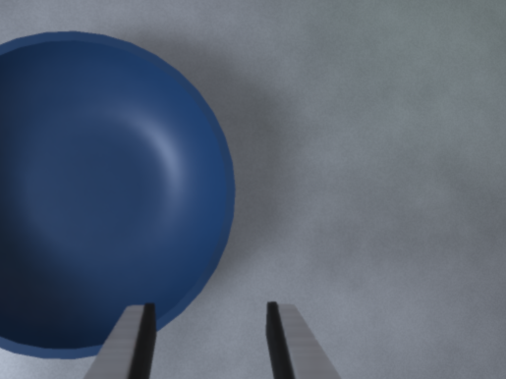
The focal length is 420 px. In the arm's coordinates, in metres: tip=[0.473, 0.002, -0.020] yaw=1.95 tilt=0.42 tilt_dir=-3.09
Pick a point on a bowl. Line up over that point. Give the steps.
Bowl: at (64, 192)
Where the gripper would land: (199, 292)
Offset right in the picture ≈ -0.045 m
Offset up in the picture ≈ 0.032 m
Picture right, in the arm's axes = (cos(yaw), sin(yaw)) = (cos(1.95), sin(1.95)) = (-0.370, 0.929)
Picture up, in the arm's axes = (-sin(yaw), cos(yaw)) = (-0.929, -0.370)
Move = offset right × picture right + offset up × picture up = -0.045 × (-0.370, 0.929) + 0.032 × (-0.929, -0.370) = (-0.013, -0.054) m
New position = tip + move = (0.473, 0.002) + (-0.013, -0.054) = (0.460, -0.052) m
Distance to move = √((-0.013)² + (-0.054)²) = 0.056 m
Lined up to begin with (within 0.02 m)? 0.056 ≥ 0.02, so no
